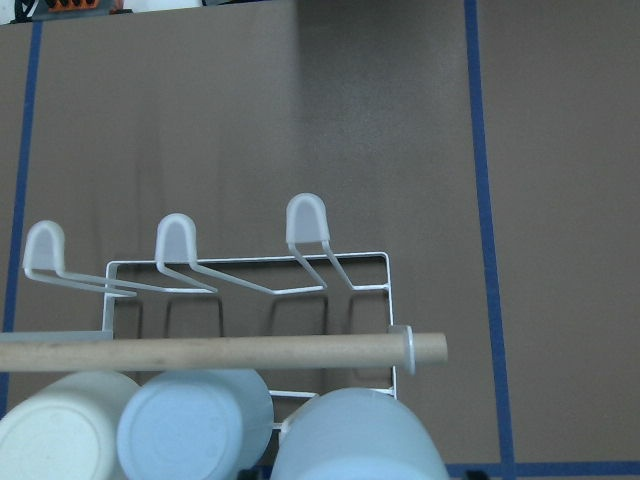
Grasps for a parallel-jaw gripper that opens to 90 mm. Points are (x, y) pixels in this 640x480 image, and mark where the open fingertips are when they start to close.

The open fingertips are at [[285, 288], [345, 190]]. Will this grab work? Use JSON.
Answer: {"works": true}

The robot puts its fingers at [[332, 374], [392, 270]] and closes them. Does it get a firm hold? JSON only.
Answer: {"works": false, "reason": "misses"}

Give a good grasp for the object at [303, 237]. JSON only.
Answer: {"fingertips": [[274, 243], [351, 231]]}

